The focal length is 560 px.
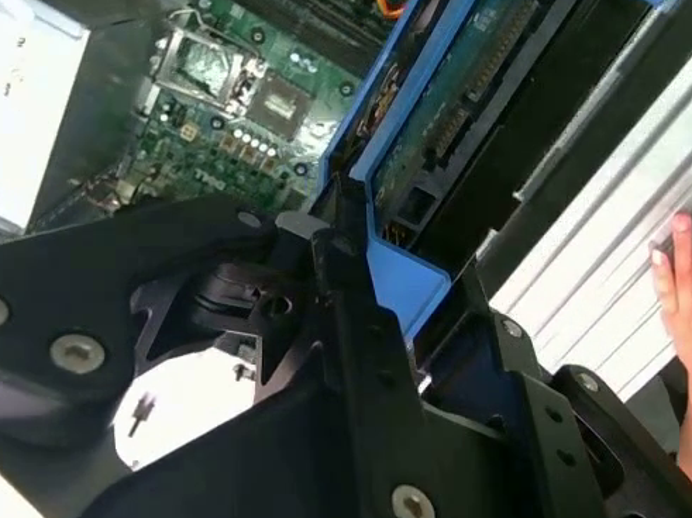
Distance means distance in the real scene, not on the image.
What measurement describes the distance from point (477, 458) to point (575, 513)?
0.61 inches

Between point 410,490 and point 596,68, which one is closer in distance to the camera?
point 410,490

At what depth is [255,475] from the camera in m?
0.07

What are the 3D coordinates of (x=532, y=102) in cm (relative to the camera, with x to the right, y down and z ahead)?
(3.9, -3.3, 11.5)

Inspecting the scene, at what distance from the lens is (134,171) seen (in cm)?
46.4

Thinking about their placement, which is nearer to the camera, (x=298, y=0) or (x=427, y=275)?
(x=427, y=275)

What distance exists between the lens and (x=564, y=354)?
555 millimetres

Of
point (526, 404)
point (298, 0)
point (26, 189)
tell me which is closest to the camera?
point (526, 404)

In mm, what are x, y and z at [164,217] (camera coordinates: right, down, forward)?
(-31, -7, 98)

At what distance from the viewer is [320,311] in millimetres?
97

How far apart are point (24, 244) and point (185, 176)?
0.41m

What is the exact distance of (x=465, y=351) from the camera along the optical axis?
12.1 cm

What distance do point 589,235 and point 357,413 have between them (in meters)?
0.48

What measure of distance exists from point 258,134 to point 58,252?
0.38 meters

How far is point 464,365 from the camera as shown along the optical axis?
0.389 ft

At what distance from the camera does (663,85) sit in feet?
0.87

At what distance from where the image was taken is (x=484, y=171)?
0.12 metres

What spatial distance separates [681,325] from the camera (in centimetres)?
49.7

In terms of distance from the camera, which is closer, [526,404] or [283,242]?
[526,404]

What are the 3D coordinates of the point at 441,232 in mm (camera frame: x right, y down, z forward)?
(22, -6, 130)

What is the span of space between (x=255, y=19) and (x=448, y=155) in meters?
0.33

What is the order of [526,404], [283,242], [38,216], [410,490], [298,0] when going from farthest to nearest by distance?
[298,0], [38,216], [283,242], [526,404], [410,490]

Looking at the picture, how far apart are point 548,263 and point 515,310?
5.6 cm
